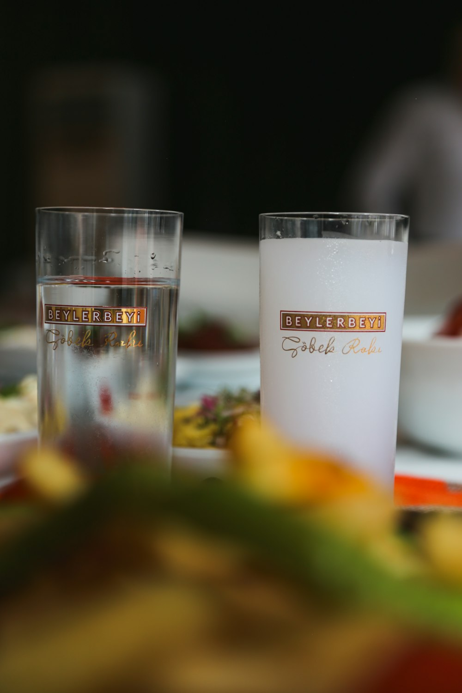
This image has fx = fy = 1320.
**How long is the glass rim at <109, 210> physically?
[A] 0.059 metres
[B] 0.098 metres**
A

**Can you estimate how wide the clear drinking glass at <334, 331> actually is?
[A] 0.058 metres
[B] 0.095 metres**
A

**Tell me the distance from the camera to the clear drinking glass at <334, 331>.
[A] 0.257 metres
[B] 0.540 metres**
B

